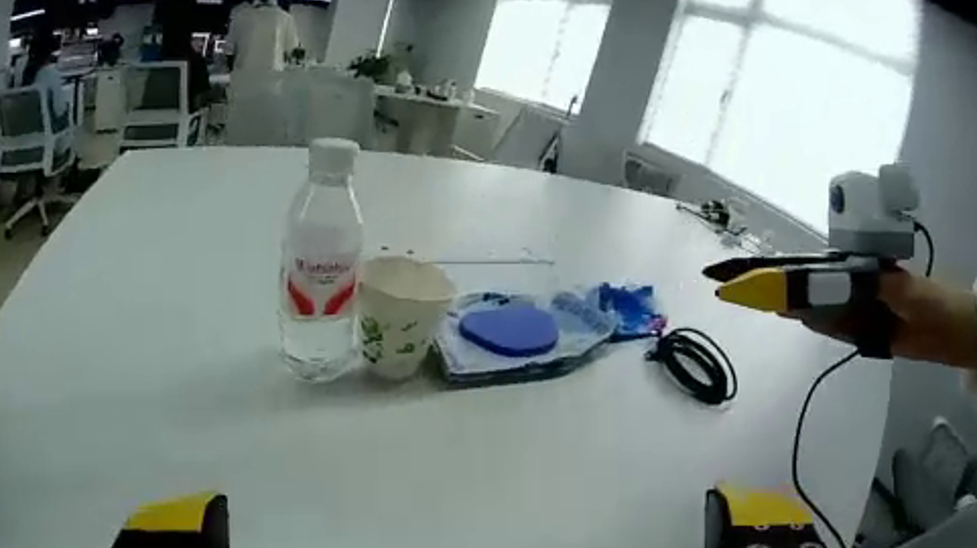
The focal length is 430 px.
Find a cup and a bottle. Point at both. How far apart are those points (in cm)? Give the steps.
Cup: pixel (403, 299), depth: about 29.4 cm
Bottle: pixel (326, 232), depth: about 24.9 cm
Difference across the image: about 5.8 cm
Depth difference = 29.4 - 24.9 = 4.5 cm
Distance = sqrt(difference across the image^2 + depth difference^2) = sqrt(5.8^2 + 4.5^2) = 7.3 cm
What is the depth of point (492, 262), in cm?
57.8
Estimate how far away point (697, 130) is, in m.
2.357
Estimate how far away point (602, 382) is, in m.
0.401
